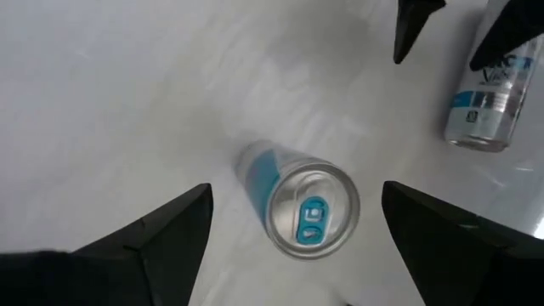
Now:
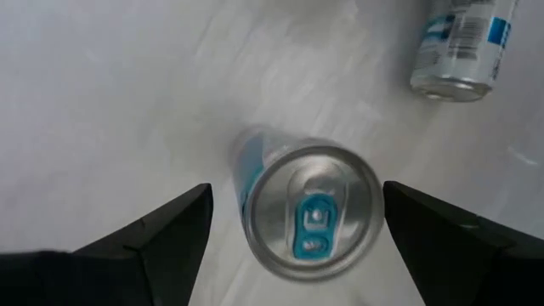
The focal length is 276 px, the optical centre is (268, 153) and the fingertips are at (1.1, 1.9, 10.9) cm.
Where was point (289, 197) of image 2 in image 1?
[296, 198]
